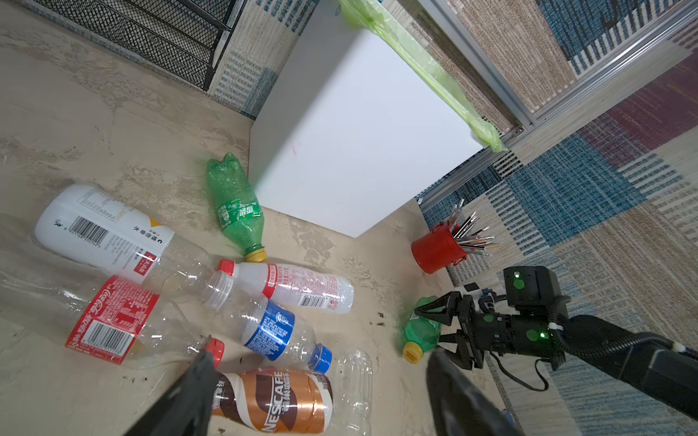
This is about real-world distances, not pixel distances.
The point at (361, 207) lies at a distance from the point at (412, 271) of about 27.7 cm.
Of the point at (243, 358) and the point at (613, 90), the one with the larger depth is the point at (613, 90).
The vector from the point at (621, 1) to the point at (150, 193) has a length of 95.0 cm.
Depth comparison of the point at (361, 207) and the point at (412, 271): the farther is the point at (412, 271).
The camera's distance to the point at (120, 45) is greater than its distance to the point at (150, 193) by 7.2 cm.
